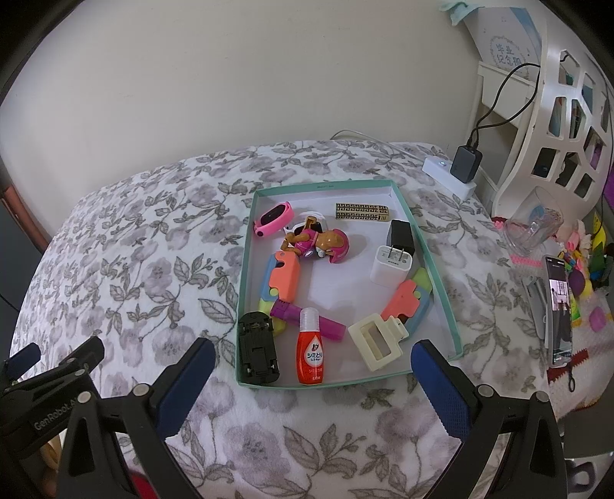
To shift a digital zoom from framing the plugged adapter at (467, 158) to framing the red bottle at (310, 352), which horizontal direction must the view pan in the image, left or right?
left
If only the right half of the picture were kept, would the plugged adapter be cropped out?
no
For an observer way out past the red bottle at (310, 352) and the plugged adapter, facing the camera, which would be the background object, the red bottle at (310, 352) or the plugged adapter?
the red bottle
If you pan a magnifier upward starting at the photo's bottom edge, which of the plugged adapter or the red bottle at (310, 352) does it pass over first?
the red bottle
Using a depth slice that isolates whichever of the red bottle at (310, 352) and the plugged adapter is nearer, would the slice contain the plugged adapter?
no
